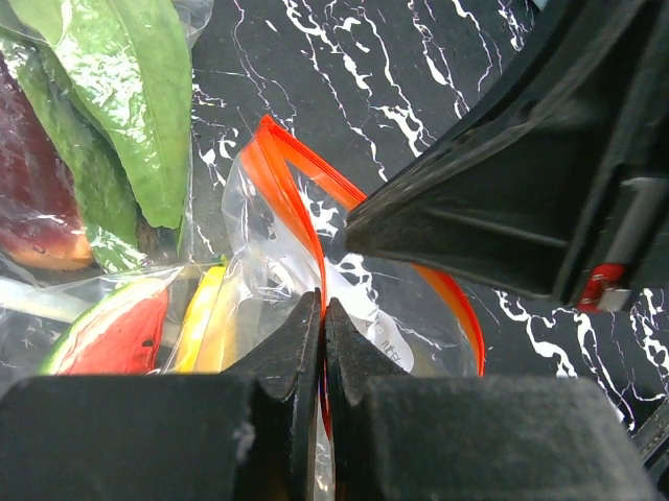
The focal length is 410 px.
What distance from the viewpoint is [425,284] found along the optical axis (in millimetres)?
288

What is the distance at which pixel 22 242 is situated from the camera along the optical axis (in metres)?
0.185

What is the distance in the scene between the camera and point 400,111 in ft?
1.005

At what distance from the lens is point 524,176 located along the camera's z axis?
127 millimetres

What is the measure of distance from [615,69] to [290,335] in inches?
4.13

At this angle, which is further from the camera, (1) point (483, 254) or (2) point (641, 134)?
(1) point (483, 254)

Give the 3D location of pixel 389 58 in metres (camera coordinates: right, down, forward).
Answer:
(0.048, -0.148, 0.310)

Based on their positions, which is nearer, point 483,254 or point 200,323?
point 483,254

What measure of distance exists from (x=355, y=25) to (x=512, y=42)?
153 millimetres

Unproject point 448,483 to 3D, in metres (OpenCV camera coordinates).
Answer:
(0.009, 0.016, 0.028)

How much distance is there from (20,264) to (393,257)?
0.591 feet

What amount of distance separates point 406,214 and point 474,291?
18.2cm

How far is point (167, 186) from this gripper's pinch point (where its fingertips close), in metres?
0.099

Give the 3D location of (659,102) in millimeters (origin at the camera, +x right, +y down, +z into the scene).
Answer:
(81, -37, 99)

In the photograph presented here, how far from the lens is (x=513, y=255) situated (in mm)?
144

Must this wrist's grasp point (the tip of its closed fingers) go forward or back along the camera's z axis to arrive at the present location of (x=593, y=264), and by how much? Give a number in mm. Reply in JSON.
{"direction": "back", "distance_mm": 24}

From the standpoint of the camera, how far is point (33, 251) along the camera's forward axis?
18.7cm

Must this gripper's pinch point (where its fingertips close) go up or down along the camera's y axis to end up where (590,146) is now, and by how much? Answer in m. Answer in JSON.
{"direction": "up", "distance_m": 0.049}

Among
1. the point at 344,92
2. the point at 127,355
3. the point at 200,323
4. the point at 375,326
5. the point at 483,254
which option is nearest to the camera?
the point at 483,254

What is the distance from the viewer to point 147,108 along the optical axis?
181 mm

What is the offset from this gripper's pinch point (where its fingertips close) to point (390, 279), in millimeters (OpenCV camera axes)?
(45, -1, 130)

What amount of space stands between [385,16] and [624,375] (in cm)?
35.3

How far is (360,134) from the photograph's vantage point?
29.1 cm

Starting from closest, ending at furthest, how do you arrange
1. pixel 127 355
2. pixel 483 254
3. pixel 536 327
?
1. pixel 483 254
2. pixel 127 355
3. pixel 536 327

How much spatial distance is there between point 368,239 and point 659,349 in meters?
0.357

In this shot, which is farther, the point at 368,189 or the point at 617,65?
the point at 368,189

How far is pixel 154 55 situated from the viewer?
18.2 centimetres
